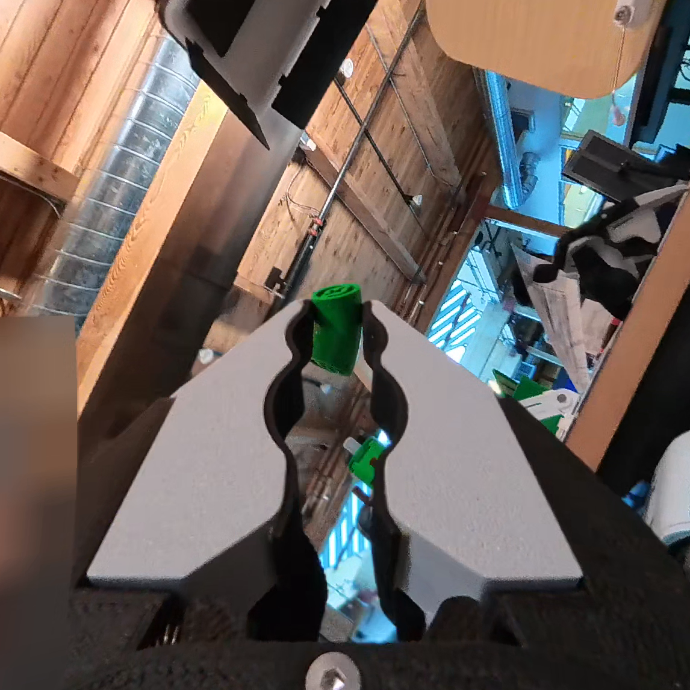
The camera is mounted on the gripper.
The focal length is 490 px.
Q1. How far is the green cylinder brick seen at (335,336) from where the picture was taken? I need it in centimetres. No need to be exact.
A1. 15 centimeters

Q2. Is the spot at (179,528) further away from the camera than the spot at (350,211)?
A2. no

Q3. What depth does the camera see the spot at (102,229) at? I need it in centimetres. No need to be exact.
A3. 199 centimeters

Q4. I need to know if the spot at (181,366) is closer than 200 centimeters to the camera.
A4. no

